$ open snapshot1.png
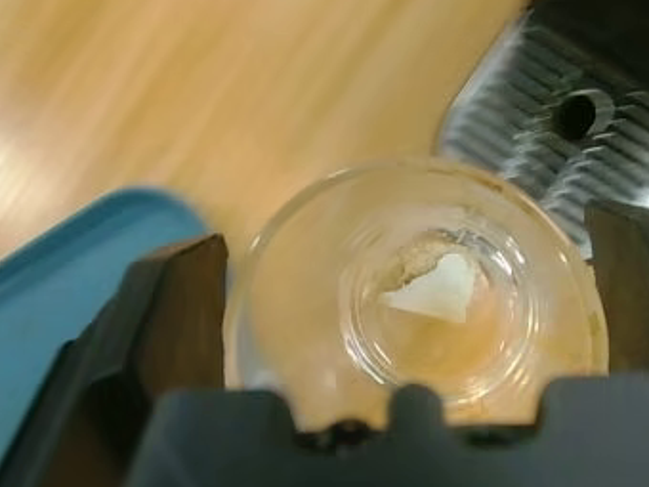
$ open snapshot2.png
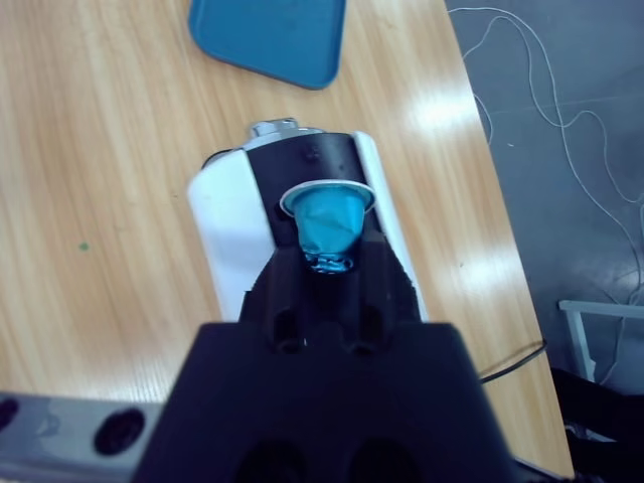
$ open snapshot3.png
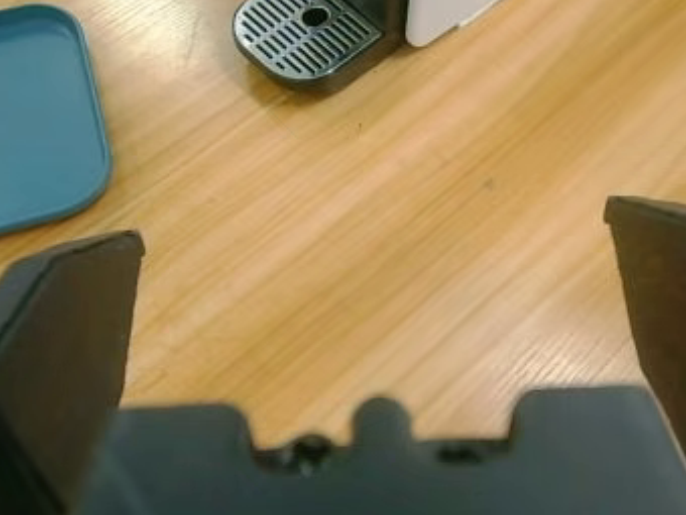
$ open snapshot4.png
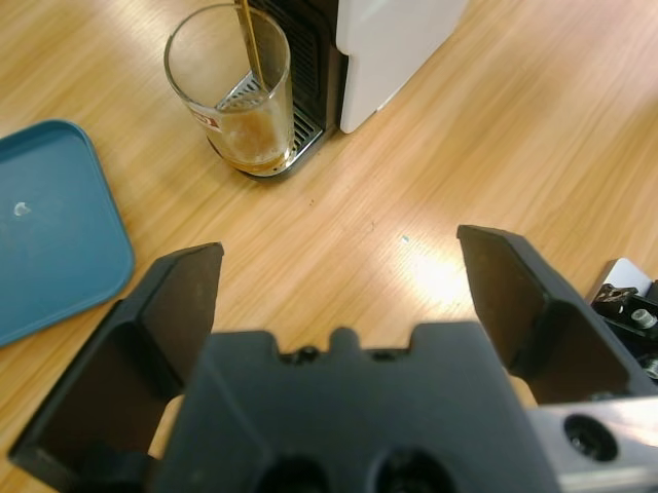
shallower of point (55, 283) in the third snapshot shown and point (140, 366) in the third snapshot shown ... point (55, 283) in the third snapshot shown
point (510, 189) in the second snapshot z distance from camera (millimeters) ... 1497
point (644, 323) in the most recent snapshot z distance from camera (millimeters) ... 249
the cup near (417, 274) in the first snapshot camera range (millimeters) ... 187
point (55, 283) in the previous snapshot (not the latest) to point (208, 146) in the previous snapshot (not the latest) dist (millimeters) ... 312
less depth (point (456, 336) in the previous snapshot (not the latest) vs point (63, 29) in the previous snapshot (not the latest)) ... point (456, 336) in the previous snapshot (not the latest)
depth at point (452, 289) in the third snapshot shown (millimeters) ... 347
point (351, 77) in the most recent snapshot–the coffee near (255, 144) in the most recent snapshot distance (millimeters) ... 81
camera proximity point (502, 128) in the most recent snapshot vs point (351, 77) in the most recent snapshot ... point (351, 77) in the most recent snapshot
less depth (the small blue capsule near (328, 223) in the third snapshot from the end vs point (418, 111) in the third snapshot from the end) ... small blue capsule near (328, 223) in the third snapshot from the end
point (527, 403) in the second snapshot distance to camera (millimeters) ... 436
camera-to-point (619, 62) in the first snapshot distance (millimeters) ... 193
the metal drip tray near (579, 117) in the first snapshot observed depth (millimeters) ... 199
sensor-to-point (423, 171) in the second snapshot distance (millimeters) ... 406
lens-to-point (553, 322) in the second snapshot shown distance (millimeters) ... 1528
